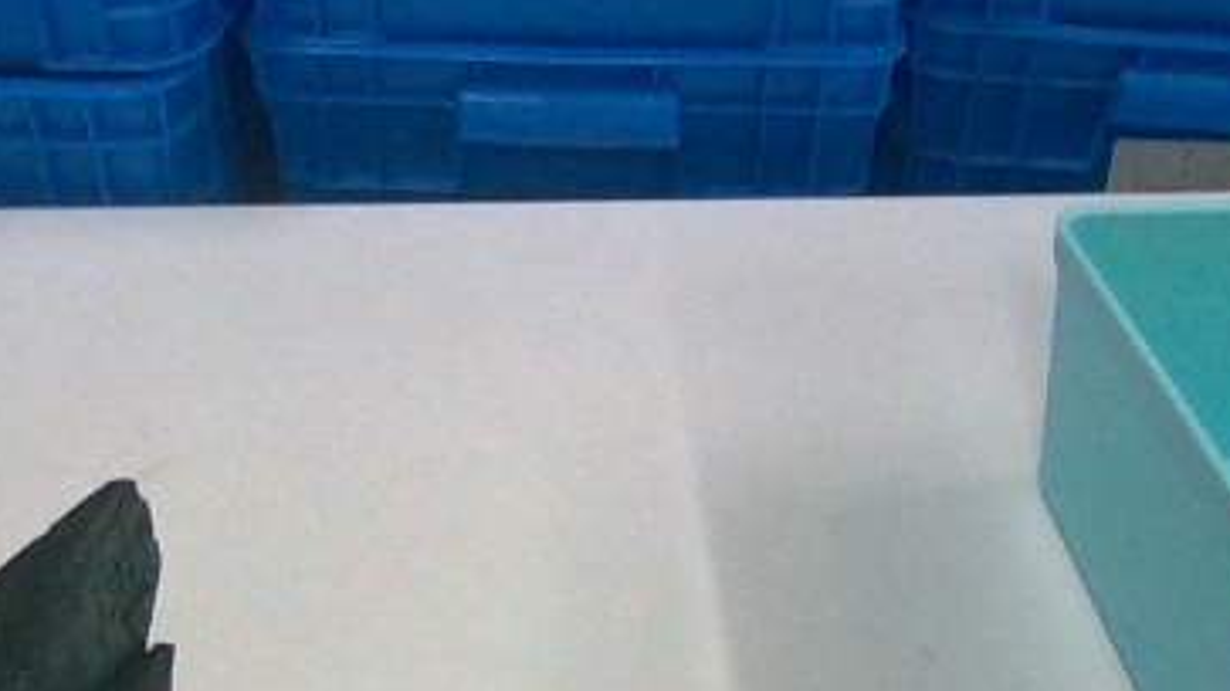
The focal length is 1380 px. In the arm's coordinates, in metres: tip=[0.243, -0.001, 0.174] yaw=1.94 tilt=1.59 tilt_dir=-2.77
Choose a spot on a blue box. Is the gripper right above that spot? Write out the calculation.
Blue box: at (1136, 465)
Going straight down, the gripper lands: below the image
Error right in the image: about 0.133 m
Error up in the image: about 0.205 m
Image right, in the arm's axes = (cos(yaw), sin(yaw)) = (cos(1.94), sin(1.94)) = (-0.361, 0.933)
Image up, in the arm's axes = (-sin(yaw), cos(yaw)) = (-0.933, -0.361)
Move = error right * image right + error up * image up = 0.133 * (-0.361, 0.933) + 0.205 * (-0.933, -0.361) = (-0.239, 0.050) m
Target = tip + move = (0.243, -0.001) + (-0.239, 0.050) = (0.004, 0.049) m
Length of the move = sqrt((-0.239)^2 + 0.050^2) = 0.244 m
Lined up (within 0.02 m)? 0.244 >= 0.02, so no
